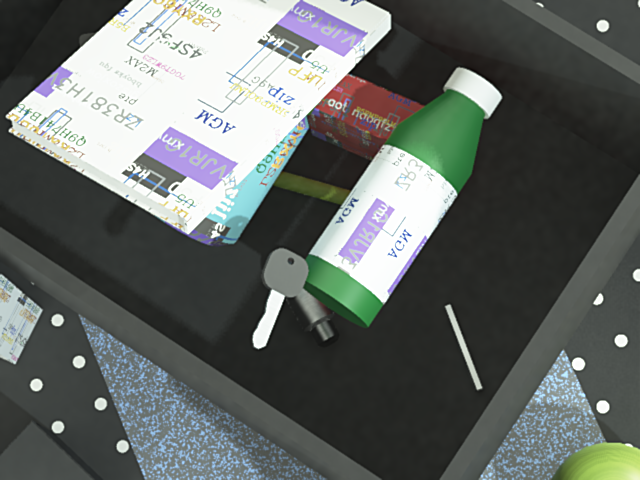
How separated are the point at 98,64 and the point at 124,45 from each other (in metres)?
0.019

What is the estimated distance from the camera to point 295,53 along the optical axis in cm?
114.3

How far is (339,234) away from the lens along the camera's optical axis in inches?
45.29

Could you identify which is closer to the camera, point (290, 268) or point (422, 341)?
point (290, 268)

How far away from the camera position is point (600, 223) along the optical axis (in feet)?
4.132

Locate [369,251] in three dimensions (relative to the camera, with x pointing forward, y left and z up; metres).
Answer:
(1.144, -0.026, -0.006)

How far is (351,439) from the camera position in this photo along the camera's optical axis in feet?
4.081

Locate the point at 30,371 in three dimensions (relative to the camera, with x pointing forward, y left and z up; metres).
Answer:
(1.269, 0.172, -0.078)

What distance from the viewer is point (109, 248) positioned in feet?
4.189

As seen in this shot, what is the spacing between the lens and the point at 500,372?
1246 mm

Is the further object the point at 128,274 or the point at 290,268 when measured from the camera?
the point at 128,274

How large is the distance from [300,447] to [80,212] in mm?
261

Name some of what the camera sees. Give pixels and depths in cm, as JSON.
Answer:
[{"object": "key", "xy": [280, 287], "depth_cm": 113.8}]

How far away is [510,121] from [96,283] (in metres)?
0.265

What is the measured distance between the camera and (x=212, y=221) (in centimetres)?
117.6

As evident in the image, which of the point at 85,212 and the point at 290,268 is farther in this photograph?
the point at 85,212

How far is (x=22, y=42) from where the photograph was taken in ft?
4.233

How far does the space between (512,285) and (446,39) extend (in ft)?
0.491
